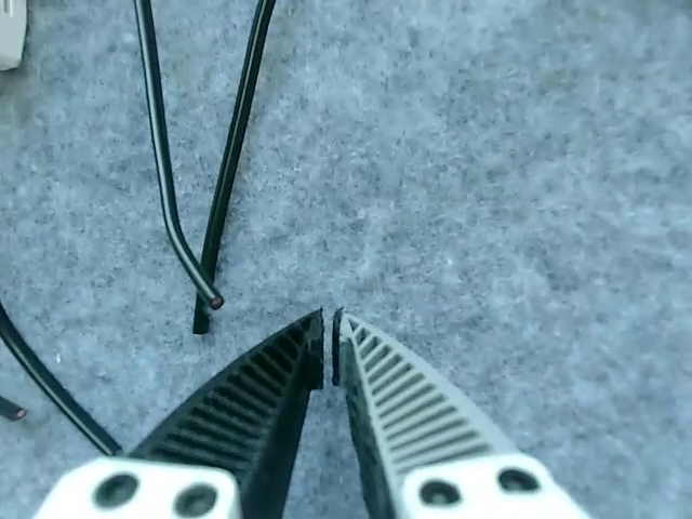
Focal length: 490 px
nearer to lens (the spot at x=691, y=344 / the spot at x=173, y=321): the spot at x=691, y=344
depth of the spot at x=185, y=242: 0.135 meters
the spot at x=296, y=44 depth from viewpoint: 0.131 meters
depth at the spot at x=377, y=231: 0.126 meters
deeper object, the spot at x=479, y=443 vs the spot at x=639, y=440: the spot at x=639, y=440
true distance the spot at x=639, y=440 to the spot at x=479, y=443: 0.054 meters
